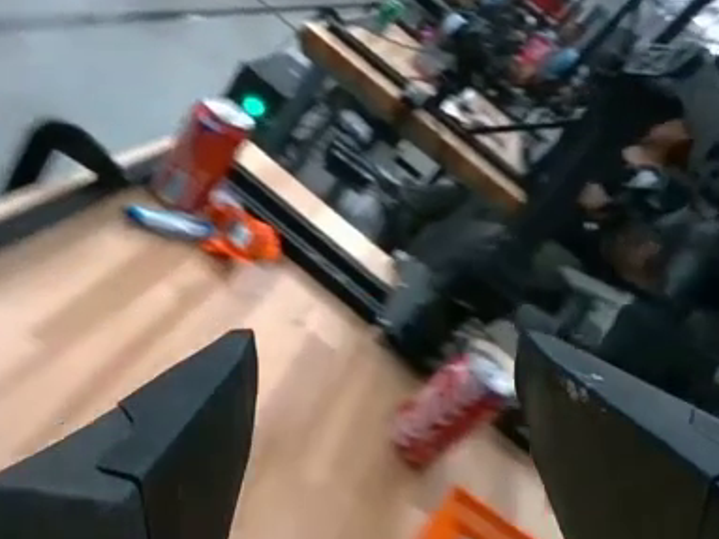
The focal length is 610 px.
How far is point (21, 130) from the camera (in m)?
2.006
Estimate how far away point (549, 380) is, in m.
0.092
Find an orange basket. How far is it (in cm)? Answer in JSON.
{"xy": [466, 521], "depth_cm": 53.6}
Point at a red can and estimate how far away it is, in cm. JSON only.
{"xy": [214, 128], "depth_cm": 60.9}
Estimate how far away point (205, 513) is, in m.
0.077
